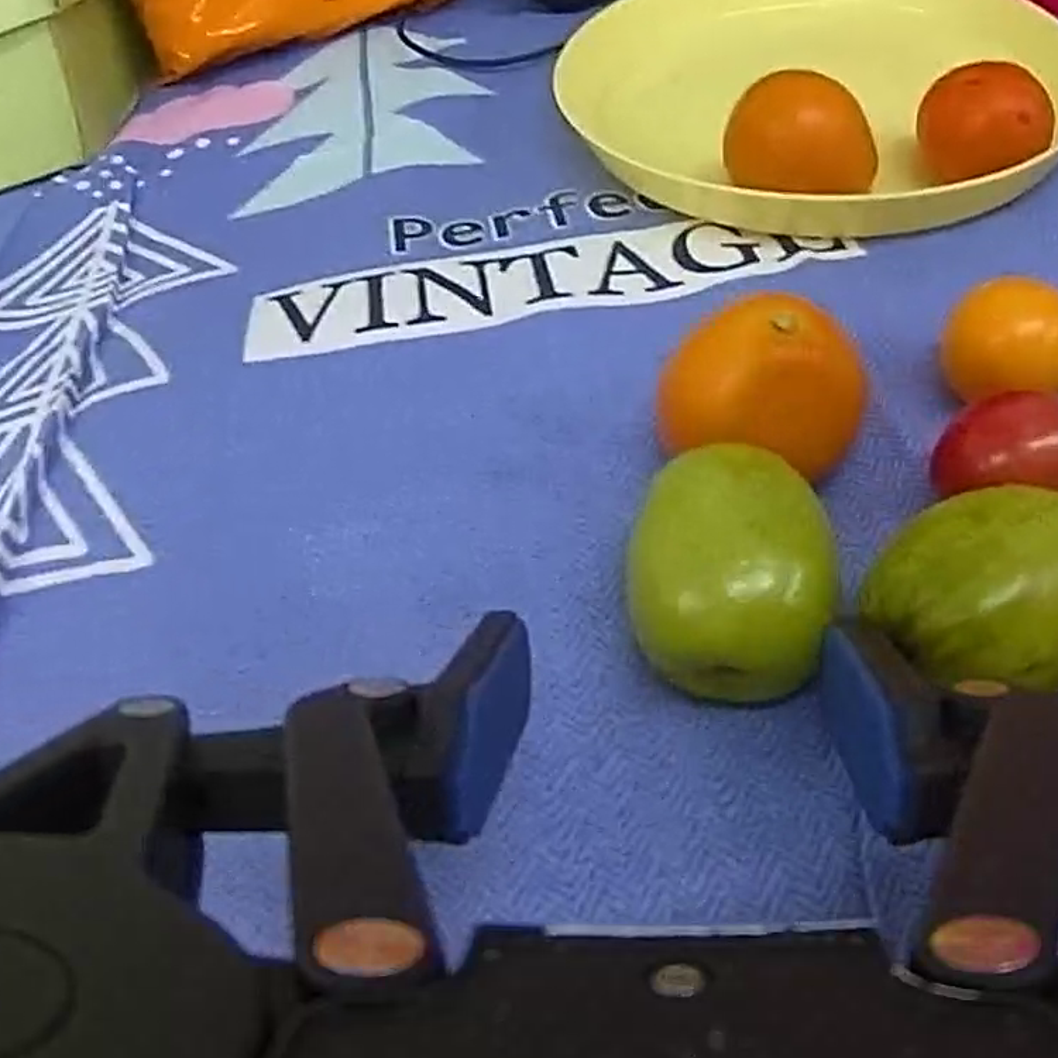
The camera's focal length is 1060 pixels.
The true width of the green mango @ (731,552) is 3 cm.
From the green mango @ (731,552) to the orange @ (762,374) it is 5 cm.
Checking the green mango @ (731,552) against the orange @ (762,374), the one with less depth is the green mango.
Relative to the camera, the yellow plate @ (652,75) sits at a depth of 37 cm.
